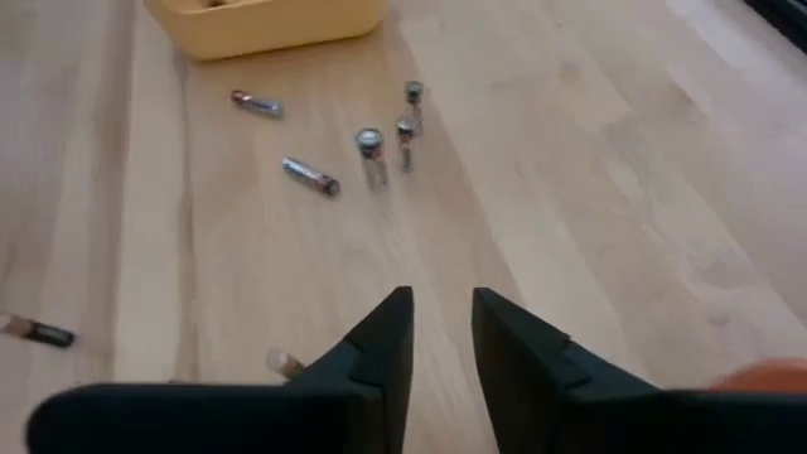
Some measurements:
hey, could you tell me where the black-and-copper cylindrical battery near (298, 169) is compared to the gripper's fingertips? i'd like x, y, z in meters, with the camera's axes being x right, y down, z forward.

(-0.085, -0.059, 0.170)

